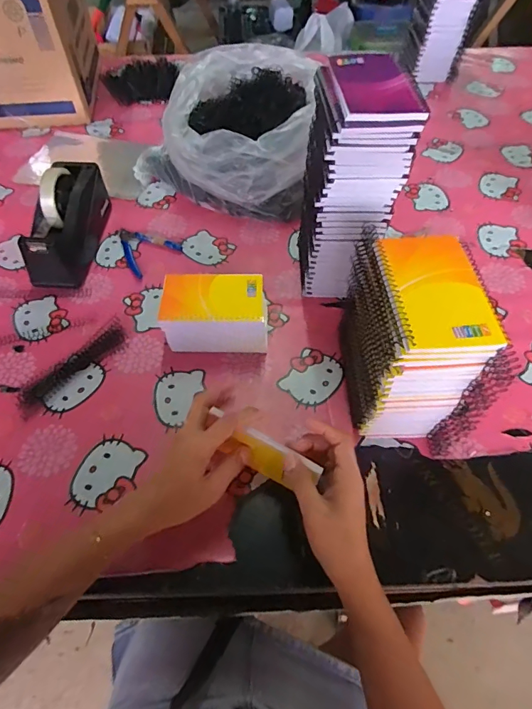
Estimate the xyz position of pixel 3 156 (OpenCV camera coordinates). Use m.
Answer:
(-0.548, -0.415, 0.846)

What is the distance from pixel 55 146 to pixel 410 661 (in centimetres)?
105.0

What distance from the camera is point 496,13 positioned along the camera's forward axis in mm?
2028

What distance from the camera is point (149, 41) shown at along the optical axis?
2.182 m

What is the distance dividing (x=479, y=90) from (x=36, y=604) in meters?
1.276

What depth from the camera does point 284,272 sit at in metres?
0.678

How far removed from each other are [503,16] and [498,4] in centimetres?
6.5

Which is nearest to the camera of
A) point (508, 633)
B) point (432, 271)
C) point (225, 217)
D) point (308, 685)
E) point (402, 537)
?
point (432, 271)

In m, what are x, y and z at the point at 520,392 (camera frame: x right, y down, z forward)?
(0.327, 0.046, 0.570)

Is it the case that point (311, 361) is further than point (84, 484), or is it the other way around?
point (311, 361)

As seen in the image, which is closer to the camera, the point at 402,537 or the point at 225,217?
the point at 402,537

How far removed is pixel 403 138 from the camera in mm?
427

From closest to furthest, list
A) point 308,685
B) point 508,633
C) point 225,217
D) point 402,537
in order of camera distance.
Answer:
point 402,537 < point 308,685 < point 225,217 < point 508,633

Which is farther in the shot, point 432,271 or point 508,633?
point 508,633

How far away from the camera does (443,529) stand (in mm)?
482

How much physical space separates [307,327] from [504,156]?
601mm

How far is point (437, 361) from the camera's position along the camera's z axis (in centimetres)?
38.6

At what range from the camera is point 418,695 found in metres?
0.368

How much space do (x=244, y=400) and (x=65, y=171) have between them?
45.2 centimetres

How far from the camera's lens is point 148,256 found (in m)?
0.688

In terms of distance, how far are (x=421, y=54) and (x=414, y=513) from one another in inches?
40.55

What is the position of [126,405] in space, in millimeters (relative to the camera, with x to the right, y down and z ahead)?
(-180, 63, 549)

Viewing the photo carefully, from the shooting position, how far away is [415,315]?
1.229 ft
